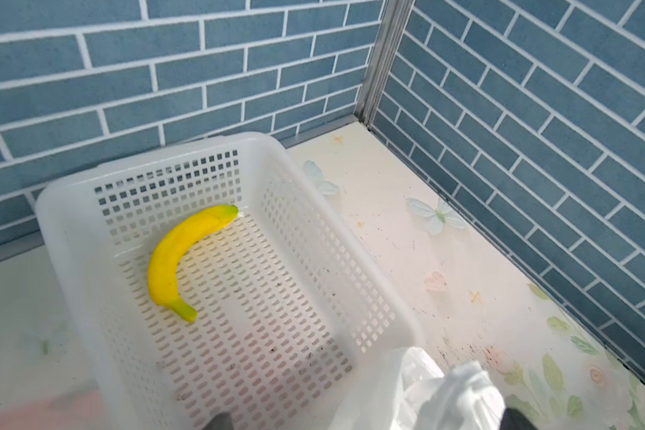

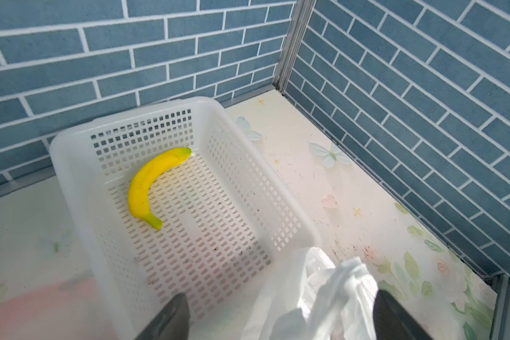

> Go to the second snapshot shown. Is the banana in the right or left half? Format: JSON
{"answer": "left"}
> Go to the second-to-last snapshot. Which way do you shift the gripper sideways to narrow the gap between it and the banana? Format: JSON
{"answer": "left"}
